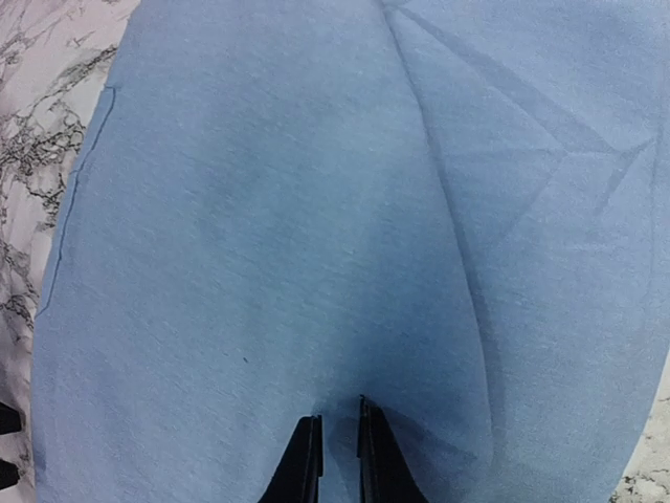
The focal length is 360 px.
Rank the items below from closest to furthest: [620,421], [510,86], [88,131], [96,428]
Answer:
1. [620,421]
2. [510,86]
3. [96,428]
4. [88,131]

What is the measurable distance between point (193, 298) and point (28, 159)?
17.2 cm

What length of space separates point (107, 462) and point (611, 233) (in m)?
0.224

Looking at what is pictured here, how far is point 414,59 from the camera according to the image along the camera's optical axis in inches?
4.43

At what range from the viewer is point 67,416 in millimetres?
138

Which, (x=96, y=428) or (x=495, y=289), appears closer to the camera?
(x=495, y=289)

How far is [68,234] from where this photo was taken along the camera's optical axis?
15.2 cm

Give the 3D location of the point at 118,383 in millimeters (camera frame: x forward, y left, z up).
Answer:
(132, 90, -58)

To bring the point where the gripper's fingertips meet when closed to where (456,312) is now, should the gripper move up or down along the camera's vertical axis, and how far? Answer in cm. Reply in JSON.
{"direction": "up", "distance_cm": 3.3}

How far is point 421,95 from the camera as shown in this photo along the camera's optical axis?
0.111 meters

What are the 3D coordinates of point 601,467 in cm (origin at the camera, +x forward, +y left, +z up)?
(7.5, -8.6, -6.9)

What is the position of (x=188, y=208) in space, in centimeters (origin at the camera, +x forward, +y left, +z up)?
(13.2, 5.3, 1.6)

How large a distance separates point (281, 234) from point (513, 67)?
9.9cm

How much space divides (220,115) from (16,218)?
0.165 meters

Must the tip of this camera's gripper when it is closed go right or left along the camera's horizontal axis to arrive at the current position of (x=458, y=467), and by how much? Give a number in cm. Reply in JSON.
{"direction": "right", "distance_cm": 3.9}

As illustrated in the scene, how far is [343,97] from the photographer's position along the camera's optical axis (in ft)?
0.390

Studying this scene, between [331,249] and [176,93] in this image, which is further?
[176,93]

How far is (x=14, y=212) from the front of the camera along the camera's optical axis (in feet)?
0.568

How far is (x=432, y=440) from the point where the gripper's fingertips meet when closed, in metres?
0.031

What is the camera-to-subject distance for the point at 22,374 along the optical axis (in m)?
0.156

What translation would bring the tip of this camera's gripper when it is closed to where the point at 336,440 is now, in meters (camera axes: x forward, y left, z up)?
(0.008, -0.002, -0.008)

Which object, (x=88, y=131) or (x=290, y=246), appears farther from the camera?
(x=88, y=131)

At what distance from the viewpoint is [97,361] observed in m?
0.137

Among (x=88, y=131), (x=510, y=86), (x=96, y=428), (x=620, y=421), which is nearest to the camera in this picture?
(x=620, y=421)

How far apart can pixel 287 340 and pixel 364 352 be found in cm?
2.6

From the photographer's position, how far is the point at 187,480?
114mm
